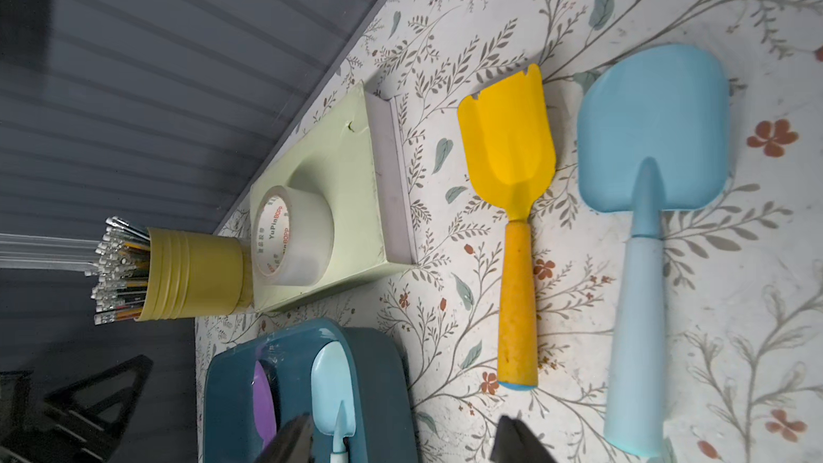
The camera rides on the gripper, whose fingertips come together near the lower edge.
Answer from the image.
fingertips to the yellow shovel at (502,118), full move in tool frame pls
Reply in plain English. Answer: You'd move 6.8 centimetres right, 4.3 centimetres up and 21.2 centimetres forward.
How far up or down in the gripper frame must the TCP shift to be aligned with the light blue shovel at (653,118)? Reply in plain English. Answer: It's 5.4 centimetres up in the gripper's frame.
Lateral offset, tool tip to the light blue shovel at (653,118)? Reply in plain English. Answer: Around 13.7 centimetres right.
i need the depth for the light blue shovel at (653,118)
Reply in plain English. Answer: Its depth is about 20.0 centimetres.
